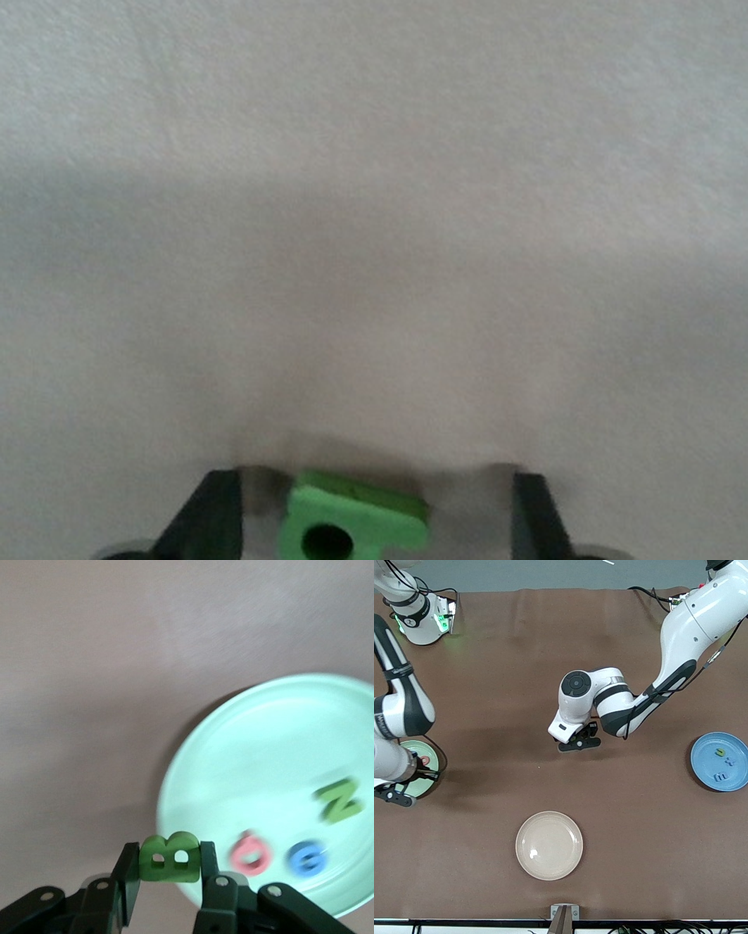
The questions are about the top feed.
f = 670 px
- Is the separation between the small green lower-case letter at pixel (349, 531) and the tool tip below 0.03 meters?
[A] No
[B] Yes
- B
